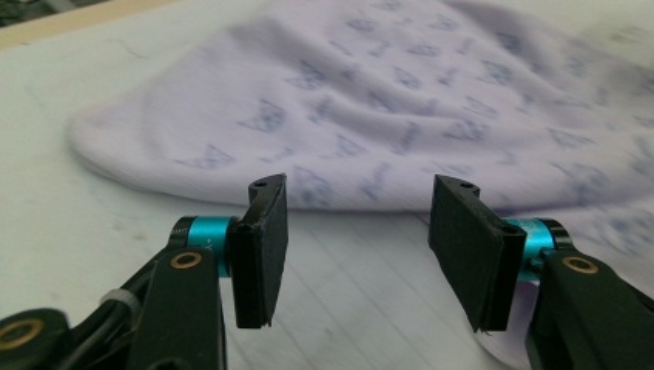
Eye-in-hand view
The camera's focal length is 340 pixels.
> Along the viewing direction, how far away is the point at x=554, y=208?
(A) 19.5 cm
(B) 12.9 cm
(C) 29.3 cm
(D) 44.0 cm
A
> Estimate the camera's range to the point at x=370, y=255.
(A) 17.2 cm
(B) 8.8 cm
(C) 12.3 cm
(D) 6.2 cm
A
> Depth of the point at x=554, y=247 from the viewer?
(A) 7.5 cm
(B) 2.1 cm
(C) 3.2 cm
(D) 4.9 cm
A
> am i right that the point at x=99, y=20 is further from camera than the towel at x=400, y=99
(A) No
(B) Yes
B
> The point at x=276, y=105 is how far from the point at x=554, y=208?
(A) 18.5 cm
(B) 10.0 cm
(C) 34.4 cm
A
